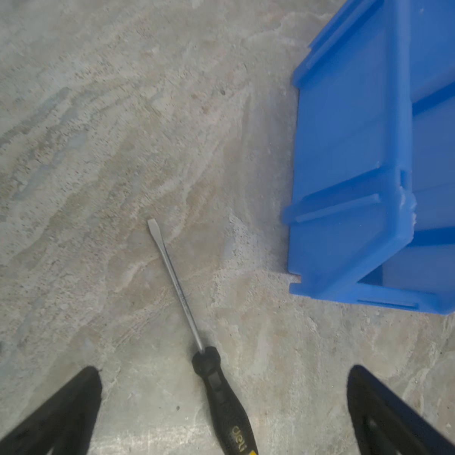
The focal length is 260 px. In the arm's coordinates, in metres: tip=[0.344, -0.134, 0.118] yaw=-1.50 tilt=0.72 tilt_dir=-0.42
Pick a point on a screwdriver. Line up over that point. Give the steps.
Screwdriver: pixel (231, 424)
Where the gripper would land: (172, 323)
Offset right in the image ≈ 0.039 m
Offset up in the image ≈ -0.062 m
Image right, in the arm's axes = (cos(yaw), sin(yaw)) = (cos(-1.50), sin(-1.50)) = (0.071, -0.997)
Image up, in the arm's axes = (-sin(yaw), cos(yaw)) = (0.997, 0.071)
Move = offset right × image right + offset up × image up = 0.039 × (0.071, -0.997) + (-0.062) × (0.997, 0.071) = (-0.059, -0.043) m
Target = tip + move = (0.344, -0.134) + (-0.059, -0.043) = (0.285, -0.177) m
Distance to move = √((-0.059)² + (-0.043)²) = 0.073 m
Lined up before the move (within 0.02 m)? 0.073 ≥ 0.02, so no
